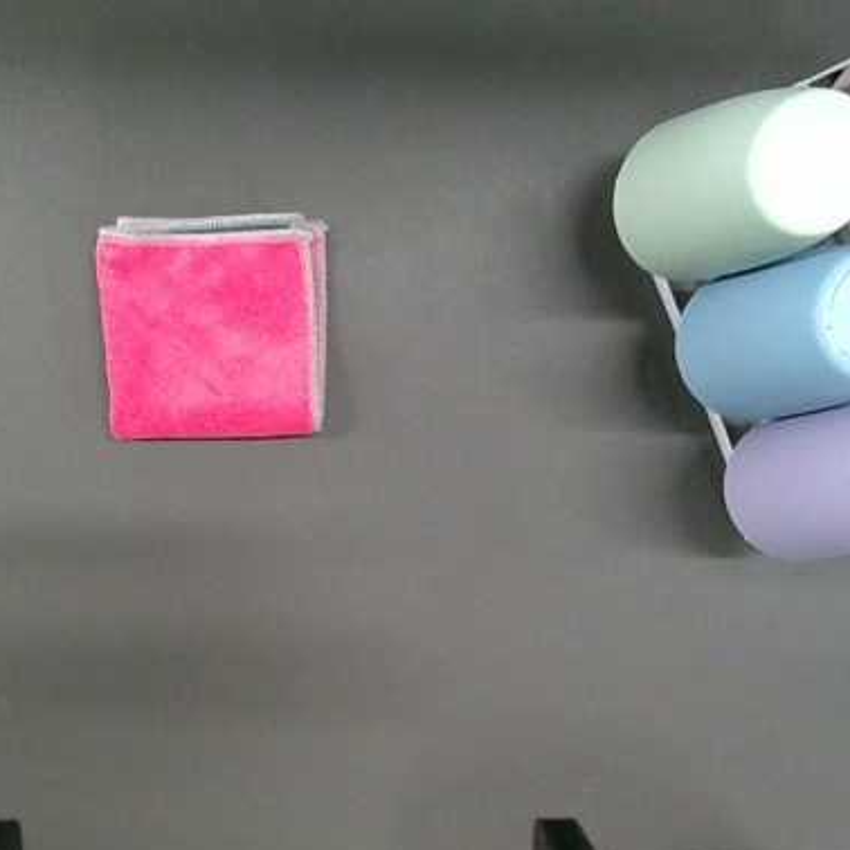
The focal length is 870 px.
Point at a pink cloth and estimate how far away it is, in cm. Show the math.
Position in the image: (214, 302)
Edges: (104, 327), (322, 327)
Span in pixels = 322 - 104 = 218 px
Physical span ≈ 12.2 cm
Depth = focal length * physical span / span in pixels = 870 * 12.2 / 218 = 48.7 cm
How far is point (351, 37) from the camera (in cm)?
46.0
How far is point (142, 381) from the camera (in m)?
0.493
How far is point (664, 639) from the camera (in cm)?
53.5
